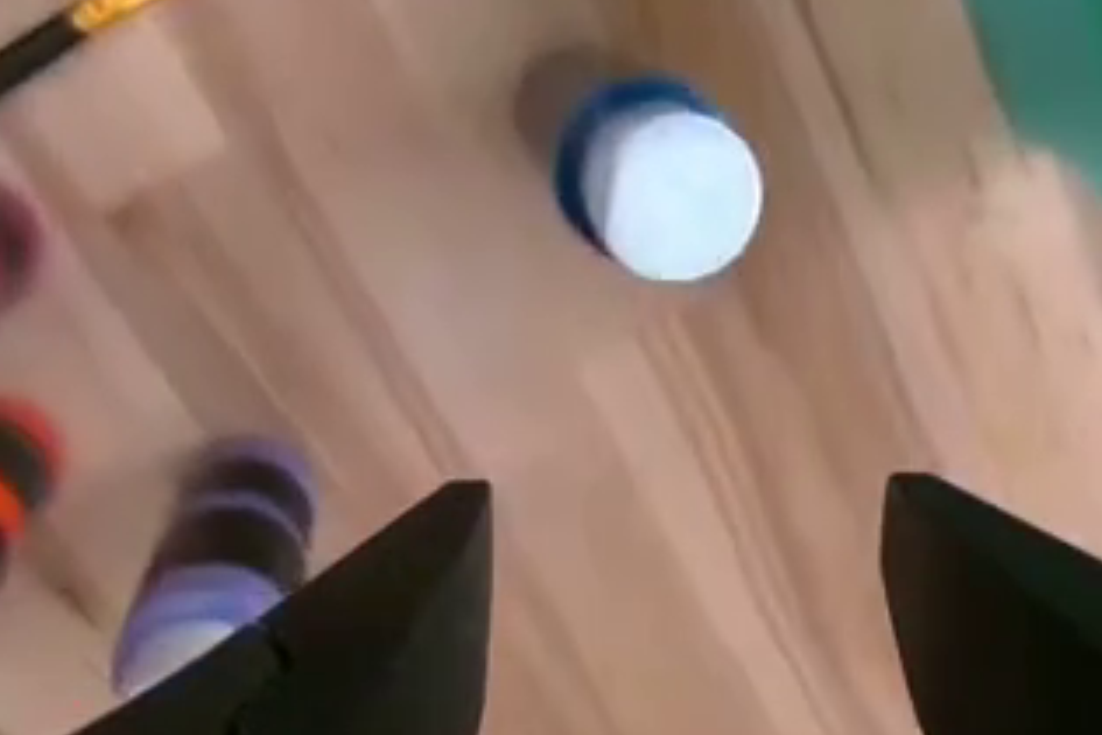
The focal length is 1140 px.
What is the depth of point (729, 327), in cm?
29.4
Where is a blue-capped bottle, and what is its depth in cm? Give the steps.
Position in the image: (648, 180)
Opposite edges: (592, 246), (724, 115)
Span in pixels = √((724 - 592)² + (246 - 115)²) = 186 px
True span ≈ 2.9 cm
Distance from the camera = focal length · true span / span in pixels = 1140 · 2.9 / 186 = 17.8 cm
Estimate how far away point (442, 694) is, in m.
0.083
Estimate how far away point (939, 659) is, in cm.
9.2
